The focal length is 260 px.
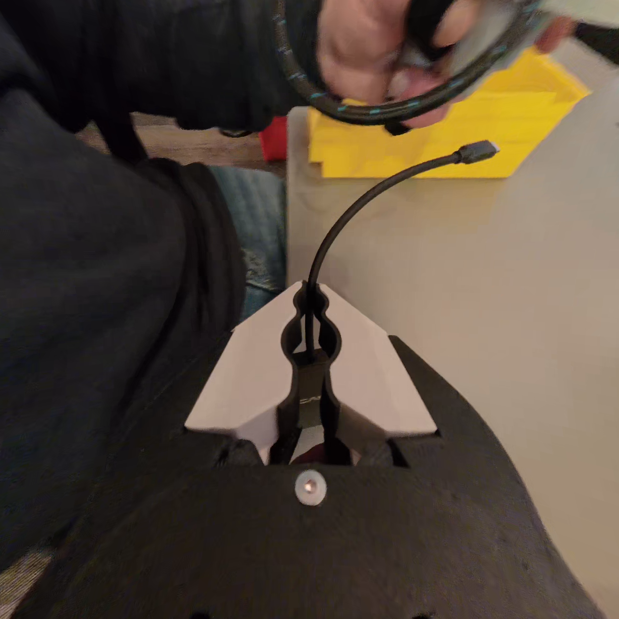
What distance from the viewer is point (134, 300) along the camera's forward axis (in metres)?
0.162

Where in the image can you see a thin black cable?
[338,228]

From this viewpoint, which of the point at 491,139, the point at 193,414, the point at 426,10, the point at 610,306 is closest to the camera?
the point at 193,414

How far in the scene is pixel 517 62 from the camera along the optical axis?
0.360 metres

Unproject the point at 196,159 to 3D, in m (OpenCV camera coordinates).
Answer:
(-0.682, -0.907, 1.573)

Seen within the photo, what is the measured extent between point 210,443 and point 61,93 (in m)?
0.358

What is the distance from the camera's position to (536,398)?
0.727ft

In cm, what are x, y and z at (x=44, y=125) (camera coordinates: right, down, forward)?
(-15.3, -10.6, 15.0)

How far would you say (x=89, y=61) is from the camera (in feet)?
0.762

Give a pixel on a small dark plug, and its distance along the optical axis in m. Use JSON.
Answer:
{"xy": [477, 151], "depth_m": 0.134}

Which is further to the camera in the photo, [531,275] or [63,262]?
[531,275]

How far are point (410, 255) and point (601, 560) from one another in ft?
0.892

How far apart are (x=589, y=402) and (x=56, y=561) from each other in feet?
1.092

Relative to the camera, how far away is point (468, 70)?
0.090 m

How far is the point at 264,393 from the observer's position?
0.237ft

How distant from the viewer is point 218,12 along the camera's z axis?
7.76 inches

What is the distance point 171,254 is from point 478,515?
220 mm

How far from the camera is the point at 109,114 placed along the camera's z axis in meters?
0.280
